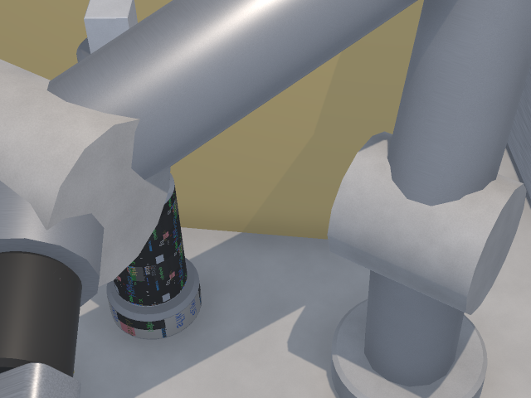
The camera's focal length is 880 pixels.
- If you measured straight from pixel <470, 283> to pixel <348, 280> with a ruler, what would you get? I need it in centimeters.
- 27.2 cm
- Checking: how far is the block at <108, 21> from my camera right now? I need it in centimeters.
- 60.2 cm
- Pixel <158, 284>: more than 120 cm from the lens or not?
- no
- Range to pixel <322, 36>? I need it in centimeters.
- 47.9 cm
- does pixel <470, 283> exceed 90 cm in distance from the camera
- no
